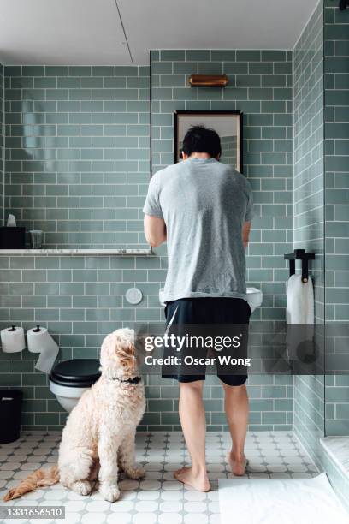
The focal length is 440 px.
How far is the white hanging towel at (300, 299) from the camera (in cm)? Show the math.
Opposite edges: (300, 274), (300, 324)
Physical size ~ 26.5 cm
Size in the image = 324 - 274 = 50 px
Distance from the camera = focal length * physical size / size in the image = 440 * 26.5 / 50 = 233.2 cm
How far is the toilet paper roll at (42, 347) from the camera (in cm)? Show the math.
Opposite edges: (31, 328), (49, 373)
Physical size ~ 29.9 cm
Size in the image = sqrt((49 - 31)**2 + (373 - 328)**2) = 48 px
Distance from the camera = focal length * physical size / size in the image = 440 * 29.9 / 48 = 274.1 cm
